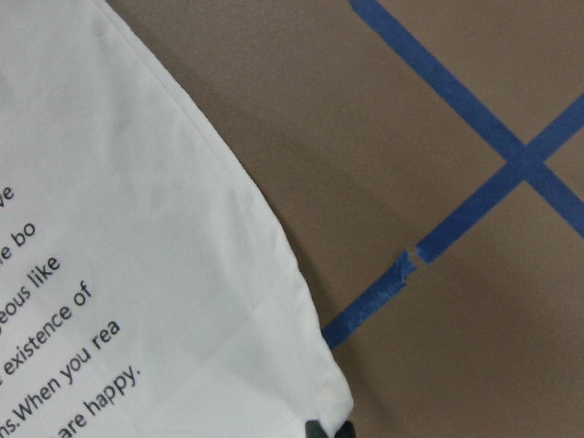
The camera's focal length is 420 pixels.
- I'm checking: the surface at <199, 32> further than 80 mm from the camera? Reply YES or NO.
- YES.
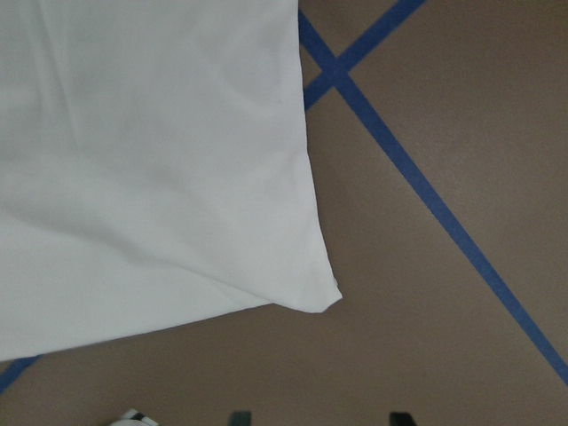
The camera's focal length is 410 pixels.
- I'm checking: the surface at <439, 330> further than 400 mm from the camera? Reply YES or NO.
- NO.
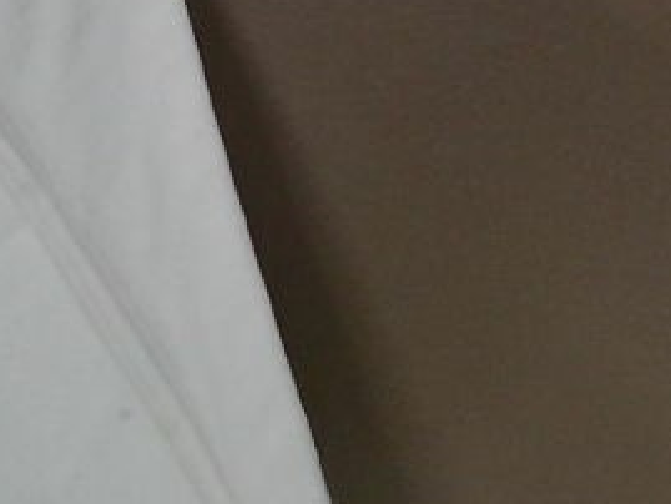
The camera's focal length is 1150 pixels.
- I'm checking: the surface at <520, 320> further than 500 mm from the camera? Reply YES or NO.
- NO.
